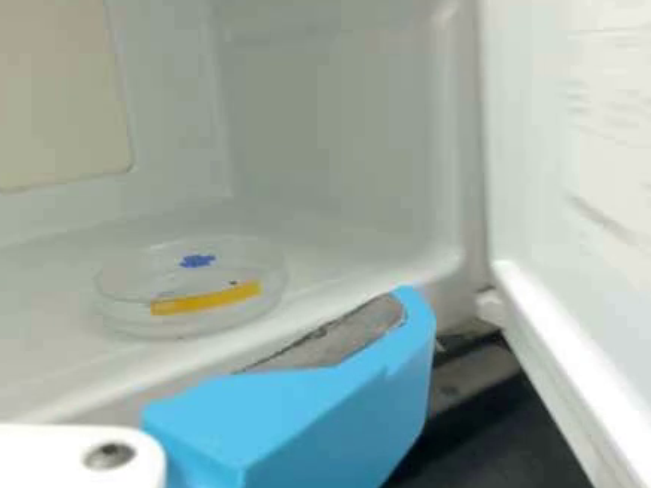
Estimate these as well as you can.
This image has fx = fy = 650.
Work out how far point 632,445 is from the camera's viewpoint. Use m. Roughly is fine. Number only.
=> 0.18
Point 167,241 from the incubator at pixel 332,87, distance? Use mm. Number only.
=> 168
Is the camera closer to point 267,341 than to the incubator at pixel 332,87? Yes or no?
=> yes
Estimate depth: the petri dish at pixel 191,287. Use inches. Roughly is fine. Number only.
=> 15
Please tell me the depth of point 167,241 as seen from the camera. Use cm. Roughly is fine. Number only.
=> 47
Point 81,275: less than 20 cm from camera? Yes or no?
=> no
